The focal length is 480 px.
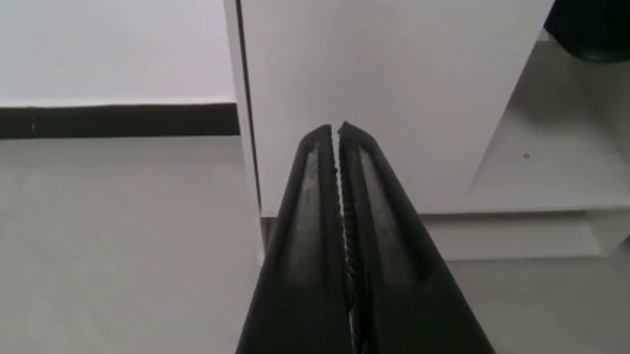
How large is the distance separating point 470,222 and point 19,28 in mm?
601

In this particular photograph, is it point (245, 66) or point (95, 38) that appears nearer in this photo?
point (245, 66)

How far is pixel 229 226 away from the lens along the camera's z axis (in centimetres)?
60.1

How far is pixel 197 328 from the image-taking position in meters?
0.532

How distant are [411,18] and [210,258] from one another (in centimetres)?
38.6

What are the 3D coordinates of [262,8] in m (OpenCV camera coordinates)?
(-0.034, -0.108, 0.297)

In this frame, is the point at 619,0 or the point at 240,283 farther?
the point at 240,283

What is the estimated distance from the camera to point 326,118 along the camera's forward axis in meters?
0.379

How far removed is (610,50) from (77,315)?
0.583 meters

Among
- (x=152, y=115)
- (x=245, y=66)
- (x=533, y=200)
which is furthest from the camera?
(x=152, y=115)

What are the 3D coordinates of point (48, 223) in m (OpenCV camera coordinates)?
(-0.342, 0.060, 0.593)

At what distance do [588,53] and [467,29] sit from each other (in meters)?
0.119

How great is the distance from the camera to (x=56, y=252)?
57.3cm

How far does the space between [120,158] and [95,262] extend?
15.4cm

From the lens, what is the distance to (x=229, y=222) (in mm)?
605

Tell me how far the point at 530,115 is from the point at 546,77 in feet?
0.236

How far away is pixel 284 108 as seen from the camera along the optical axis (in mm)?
367

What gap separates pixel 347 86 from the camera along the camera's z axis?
0.355 metres

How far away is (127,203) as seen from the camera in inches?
24.13

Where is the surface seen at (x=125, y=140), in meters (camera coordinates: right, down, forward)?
(-0.272, -0.052, 0.665)

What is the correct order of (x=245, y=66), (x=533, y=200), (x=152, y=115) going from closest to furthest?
(x=245, y=66) < (x=533, y=200) < (x=152, y=115)

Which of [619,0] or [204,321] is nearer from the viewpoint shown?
[619,0]

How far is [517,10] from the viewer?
0.314 m
